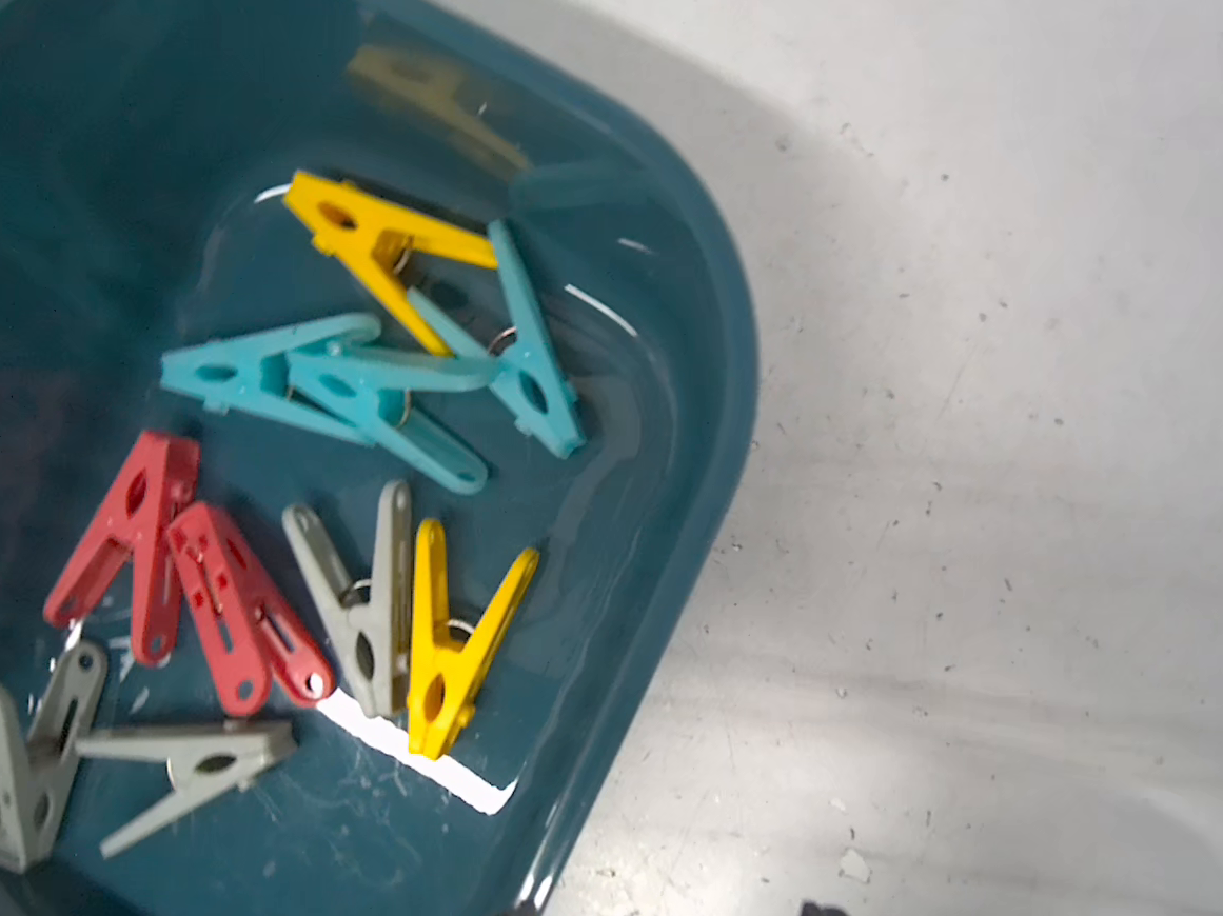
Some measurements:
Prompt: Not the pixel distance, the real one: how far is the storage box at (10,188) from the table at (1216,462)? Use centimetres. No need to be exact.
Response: 28 centimeters

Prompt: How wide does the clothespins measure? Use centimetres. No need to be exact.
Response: 2 centimeters

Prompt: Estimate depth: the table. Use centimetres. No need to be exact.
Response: 18 centimeters

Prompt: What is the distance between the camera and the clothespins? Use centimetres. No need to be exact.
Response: 18 centimeters

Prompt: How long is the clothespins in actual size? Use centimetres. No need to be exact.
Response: 5 centimeters

